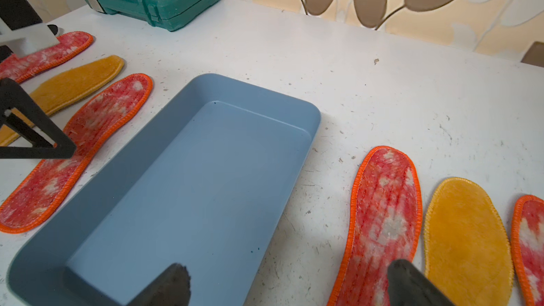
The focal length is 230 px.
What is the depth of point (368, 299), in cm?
20.2
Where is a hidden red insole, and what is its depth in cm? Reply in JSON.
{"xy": [39, 194], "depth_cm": 25.8}
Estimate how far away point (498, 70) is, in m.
0.417
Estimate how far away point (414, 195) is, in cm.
25.8
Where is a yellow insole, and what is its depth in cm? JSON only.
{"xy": [466, 242], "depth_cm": 23.0}
